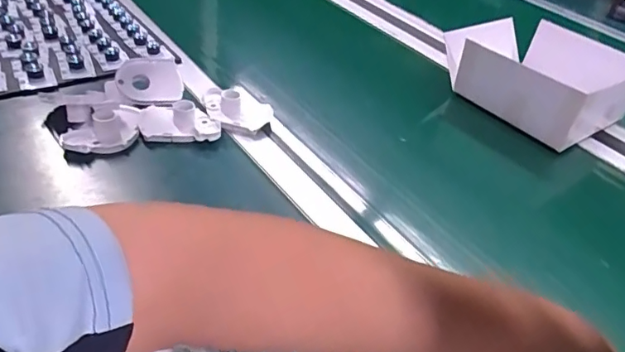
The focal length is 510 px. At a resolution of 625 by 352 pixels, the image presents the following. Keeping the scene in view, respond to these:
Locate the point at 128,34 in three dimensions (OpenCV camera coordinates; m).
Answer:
(-0.295, -0.228, 0.812)

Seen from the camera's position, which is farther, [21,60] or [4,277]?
[21,60]

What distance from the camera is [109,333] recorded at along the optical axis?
21.4 centimetres

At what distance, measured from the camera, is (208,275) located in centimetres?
23.9

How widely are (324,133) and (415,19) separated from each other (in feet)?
1.863

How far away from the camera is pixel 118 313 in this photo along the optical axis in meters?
0.218

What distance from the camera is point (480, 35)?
807mm

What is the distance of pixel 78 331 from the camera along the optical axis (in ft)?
0.657

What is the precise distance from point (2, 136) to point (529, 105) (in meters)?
0.674

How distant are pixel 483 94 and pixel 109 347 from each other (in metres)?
0.657

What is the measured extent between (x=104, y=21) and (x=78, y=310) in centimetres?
74.4

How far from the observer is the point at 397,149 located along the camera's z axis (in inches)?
33.52

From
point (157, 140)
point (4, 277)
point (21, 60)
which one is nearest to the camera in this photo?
point (4, 277)

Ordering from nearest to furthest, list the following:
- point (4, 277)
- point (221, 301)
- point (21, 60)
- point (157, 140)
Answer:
point (4, 277), point (221, 301), point (157, 140), point (21, 60)

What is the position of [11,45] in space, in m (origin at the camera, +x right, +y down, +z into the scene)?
(-0.430, -0.187, 0.724)

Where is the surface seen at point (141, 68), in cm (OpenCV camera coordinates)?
(-22.3, -14.1, 66.1)

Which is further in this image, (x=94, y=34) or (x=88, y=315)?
(x=94, y=34)

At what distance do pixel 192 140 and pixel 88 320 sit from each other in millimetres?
438

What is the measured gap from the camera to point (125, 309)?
22.1 centimetres

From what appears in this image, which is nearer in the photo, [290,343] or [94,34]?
[290,343]

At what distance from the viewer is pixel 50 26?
76.5 centimetres

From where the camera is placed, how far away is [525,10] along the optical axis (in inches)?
51.53

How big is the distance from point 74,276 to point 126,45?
649 mm
